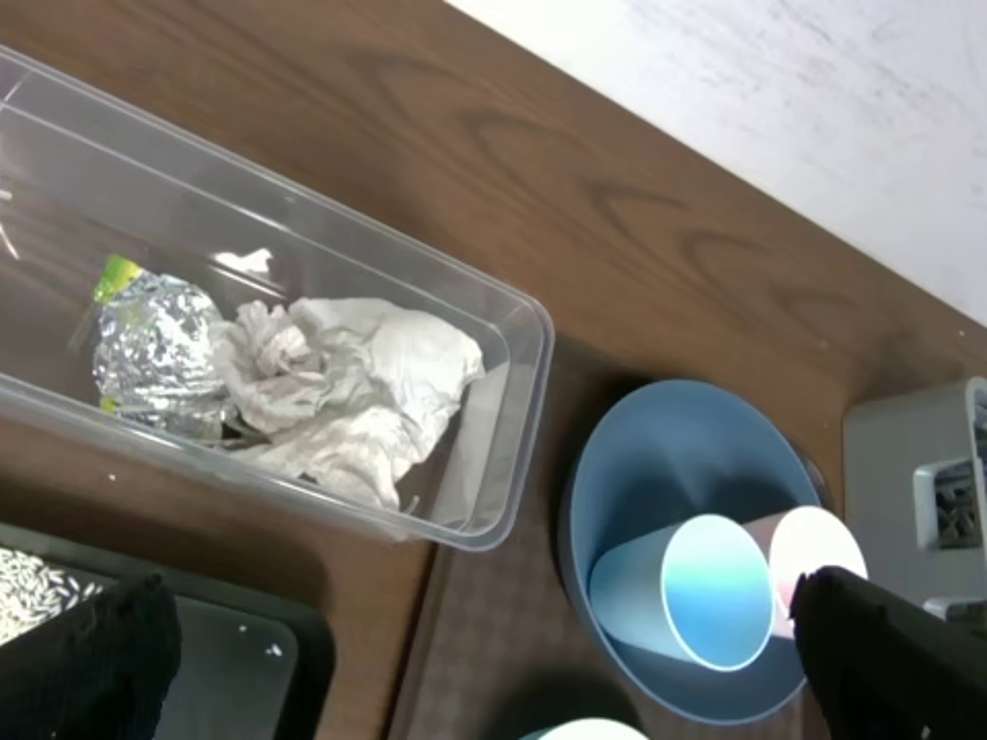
In a top-to-bottom list of what's in the photo, would the white tissue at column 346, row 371 be placed after the pink cup?

No

From the camera's view, does putting your hand on the left side of the white tissue and pushing move the white tissue toward the foil wrapper?

No

If the foil wrapper is pushed straight away from the pink cup, which way does the foil wrapper slide in the image, right or left?

Left

Suppose a calibration error shifted a marker from the white tissue to the pink cup. In which direction is the shift, right or left?

Right

